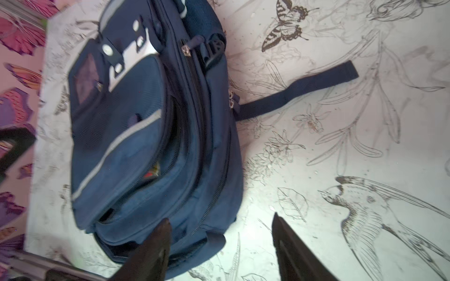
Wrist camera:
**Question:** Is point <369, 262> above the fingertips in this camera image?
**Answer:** No.

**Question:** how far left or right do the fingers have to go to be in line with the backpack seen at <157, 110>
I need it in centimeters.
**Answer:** Approximately 7.1 centimeters left.

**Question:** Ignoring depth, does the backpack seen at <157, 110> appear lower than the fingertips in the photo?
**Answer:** No.

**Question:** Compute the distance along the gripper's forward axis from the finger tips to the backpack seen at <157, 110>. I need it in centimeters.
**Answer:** Approx. 10.3 centimeters.

